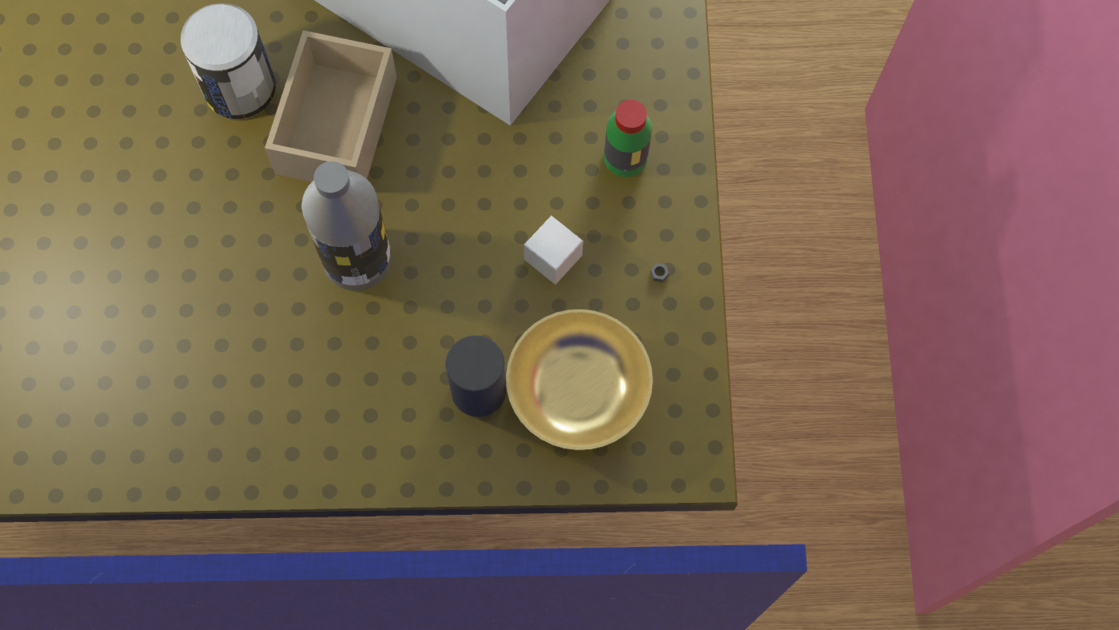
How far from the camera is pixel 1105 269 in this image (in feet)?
4.411

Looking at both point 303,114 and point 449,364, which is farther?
point 303,114

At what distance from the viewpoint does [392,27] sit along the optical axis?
145.9 centimetres

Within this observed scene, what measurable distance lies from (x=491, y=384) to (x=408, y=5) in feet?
1.253

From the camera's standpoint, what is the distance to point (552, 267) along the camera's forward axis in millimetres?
1386

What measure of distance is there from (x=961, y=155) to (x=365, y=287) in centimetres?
80.0

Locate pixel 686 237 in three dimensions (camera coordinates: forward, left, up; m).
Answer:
(1.442, -0.127, 0.078)

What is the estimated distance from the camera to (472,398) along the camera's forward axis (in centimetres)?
131.7

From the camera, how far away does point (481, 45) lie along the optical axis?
1364 mm

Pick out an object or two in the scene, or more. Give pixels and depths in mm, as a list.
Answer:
- bowl (579,379): 1387 mm
- bin (331,106): 1482 mm

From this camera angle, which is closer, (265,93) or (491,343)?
(491,343)

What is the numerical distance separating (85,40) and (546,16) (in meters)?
0.500

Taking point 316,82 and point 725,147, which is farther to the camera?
point 725,147

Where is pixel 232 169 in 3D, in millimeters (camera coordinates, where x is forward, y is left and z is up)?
(1460, 331, 148)

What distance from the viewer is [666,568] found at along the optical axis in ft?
3.493

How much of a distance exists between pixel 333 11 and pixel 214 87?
0.577 ft

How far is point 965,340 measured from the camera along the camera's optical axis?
178.1cm

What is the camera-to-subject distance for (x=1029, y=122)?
154.1 cm
